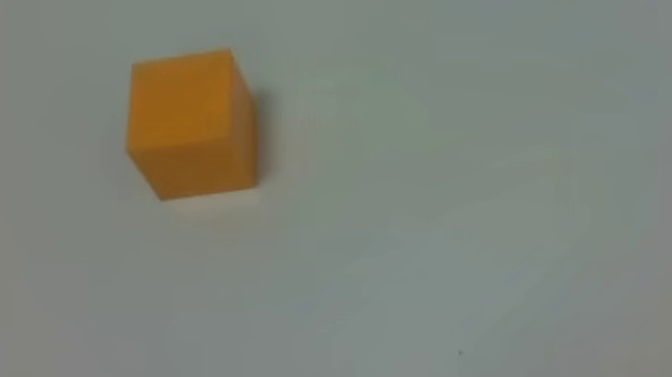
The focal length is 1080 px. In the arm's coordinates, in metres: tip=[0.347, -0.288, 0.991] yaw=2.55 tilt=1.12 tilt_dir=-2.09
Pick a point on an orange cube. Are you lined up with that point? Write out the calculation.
Orange cube: pixel (194, 121)
Spot straight below the gripper: below the picture
Gap right in the picture ~ -0.056 m
Gap up in the picture ~ 0.164 m
Picture right, in the arm's axes = (cos(yaw), sin(yaw)) = (cos(2.55), sin(2.55)) = (-0.830, 0.558)
Picture up, in the arm's axes = (-sin(yaw), cos(yaw)) = (-0.558, -0.830)
Move = gap right * picture right + gap up * picture up = -0.056 * (-0.830, 0.558) + 0.164 * (-0.558, -0.830) = (-0.045, -0.167) m
Target = tip + move = (0.347, -0.288) + (-0.045, -0.167) = (0.302, -0.455) m
Length of the move = sqrt((-0.045)**2 + (-0.167)**2) = 0.173 m
Lined up (within 0.02 m)? 0.173 >= 0.02, so no
